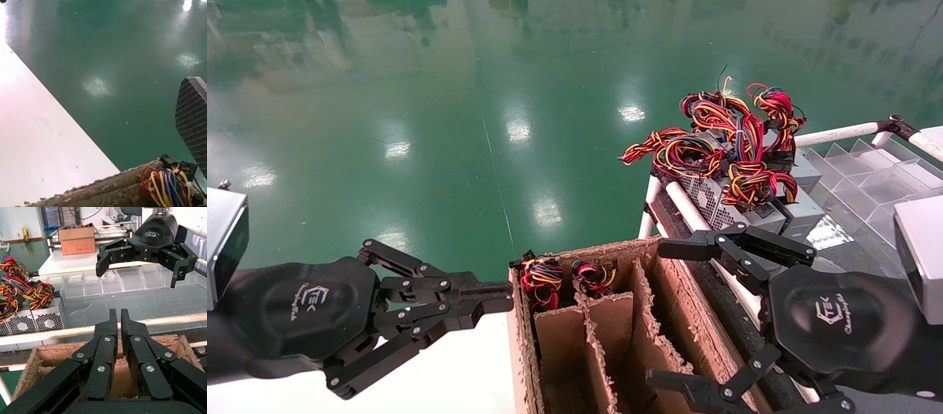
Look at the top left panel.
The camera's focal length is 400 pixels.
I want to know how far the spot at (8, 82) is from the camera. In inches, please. approx. 36.0 inches
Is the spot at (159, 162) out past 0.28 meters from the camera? yep
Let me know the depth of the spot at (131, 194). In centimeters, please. approx. 45.8 centimeters
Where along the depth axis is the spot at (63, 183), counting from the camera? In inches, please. approx. 28.3 inches
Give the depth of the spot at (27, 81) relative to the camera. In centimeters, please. approx. 92.7 centimeters
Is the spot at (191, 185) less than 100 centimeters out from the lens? yep
